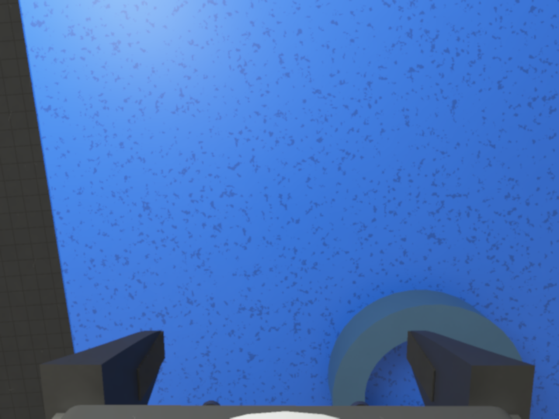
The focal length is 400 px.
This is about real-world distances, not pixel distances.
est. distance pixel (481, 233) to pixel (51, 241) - 1032 mm.
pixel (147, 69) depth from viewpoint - 229 mm.
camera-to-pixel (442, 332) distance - 226 mm.
